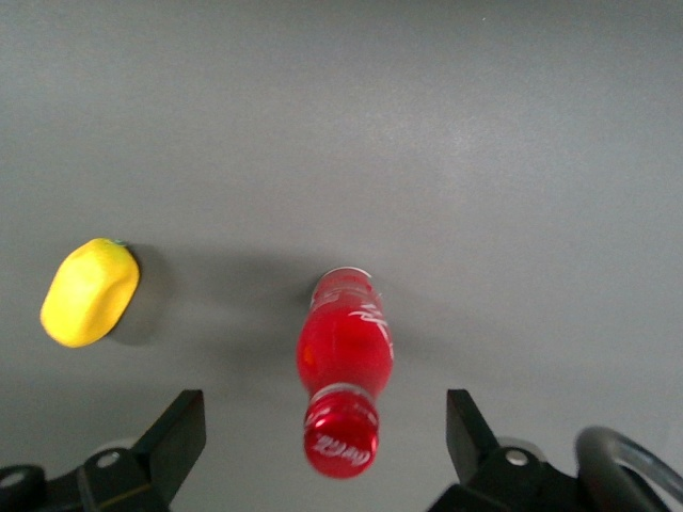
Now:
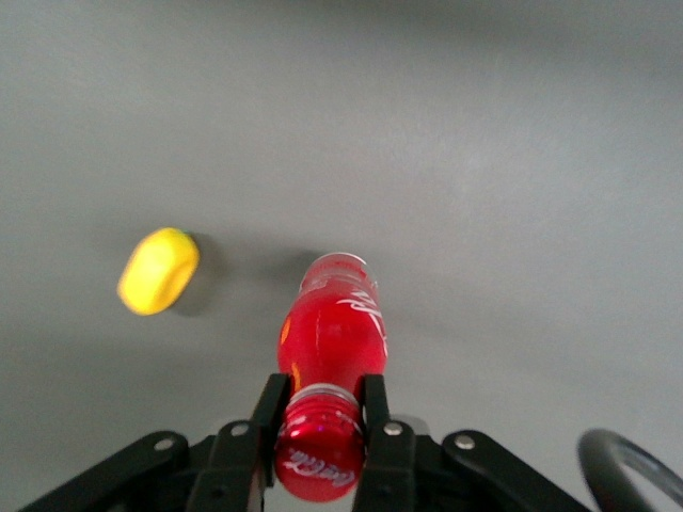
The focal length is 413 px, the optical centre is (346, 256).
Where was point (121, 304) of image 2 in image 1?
[44, 335]
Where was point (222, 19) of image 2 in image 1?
out of view
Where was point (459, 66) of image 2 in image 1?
[440, 30]
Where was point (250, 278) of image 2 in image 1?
[205, 295]
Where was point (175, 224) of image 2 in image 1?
[106, 233]
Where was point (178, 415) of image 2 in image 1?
hidden
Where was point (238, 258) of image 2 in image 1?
[189, 271]
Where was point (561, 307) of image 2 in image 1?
[570, 306]
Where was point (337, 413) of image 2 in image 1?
moved
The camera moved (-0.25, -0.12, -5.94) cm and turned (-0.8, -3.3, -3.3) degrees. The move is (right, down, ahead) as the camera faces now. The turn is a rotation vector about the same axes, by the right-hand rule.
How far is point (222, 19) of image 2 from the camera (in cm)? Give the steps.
Match in image 1: out of view, so can't triangulate
Depth: about 33.8 cm
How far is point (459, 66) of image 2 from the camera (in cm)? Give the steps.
Match in image 1: (440, 30)
Lens distortion: small
Corrected for the turn = (440, 30) rotated by (0.8, 3.3, 3.3) degrees = (480, 25)
Shift in y = 25 - 66 = -41 px
Pixels from centre = 25 - 256 = -231 px
Depth = (focal length * move down - pixels from centre * move ahead) / shift = (413 * (-0.12) - (-231) * (-5.94)) / (-41) = (-49.56 - 1372.14) / (-41) = -1421.7 / (-41) = 34.7 cm
